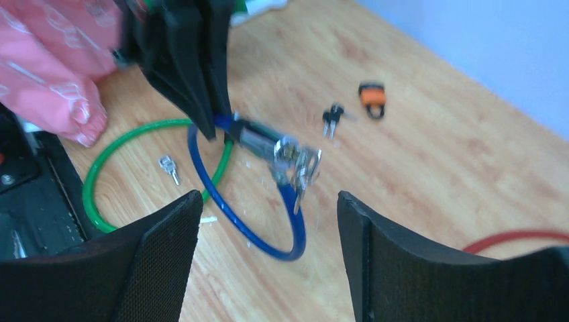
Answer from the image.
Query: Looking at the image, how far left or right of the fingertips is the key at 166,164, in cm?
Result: left 17.2
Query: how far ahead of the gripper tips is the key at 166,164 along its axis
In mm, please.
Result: 199
